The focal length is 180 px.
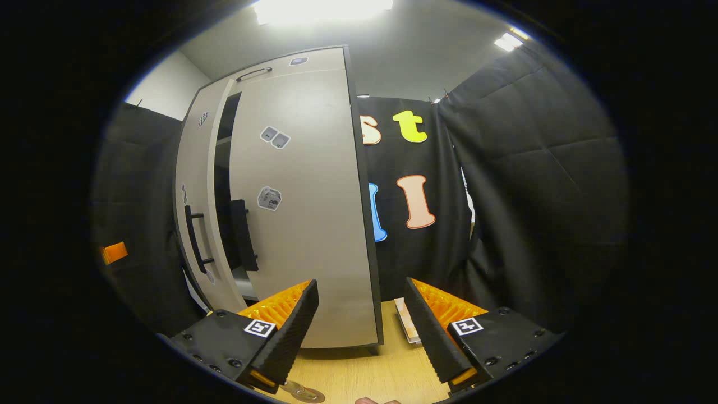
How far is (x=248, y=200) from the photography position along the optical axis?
28.7cm

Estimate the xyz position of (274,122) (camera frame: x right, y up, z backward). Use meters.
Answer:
(-0.169, 0.189, -0.288)

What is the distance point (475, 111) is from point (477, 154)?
0.876ft

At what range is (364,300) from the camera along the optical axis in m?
0.317

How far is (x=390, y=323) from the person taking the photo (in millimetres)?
598

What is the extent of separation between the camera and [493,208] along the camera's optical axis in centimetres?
68.1

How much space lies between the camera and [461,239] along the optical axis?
88.3 centimetres

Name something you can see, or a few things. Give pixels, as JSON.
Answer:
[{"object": "desk", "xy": [359, 373]}]

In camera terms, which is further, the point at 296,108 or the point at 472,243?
the point at 472,243

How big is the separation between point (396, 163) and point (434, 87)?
2.952ft

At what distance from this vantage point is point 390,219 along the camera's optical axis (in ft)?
2.862

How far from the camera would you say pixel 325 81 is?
0.965ft

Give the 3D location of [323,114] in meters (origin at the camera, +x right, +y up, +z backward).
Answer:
(-0.070, 0.202, -0.297)

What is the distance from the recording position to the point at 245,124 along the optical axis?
0.279 meters

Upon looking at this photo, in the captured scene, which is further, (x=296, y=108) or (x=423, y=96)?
(x=423, y=96)

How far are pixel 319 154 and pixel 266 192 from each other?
4.84 inches

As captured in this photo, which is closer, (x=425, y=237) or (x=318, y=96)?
(x=318, y=96)

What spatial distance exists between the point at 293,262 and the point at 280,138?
26.5 cm
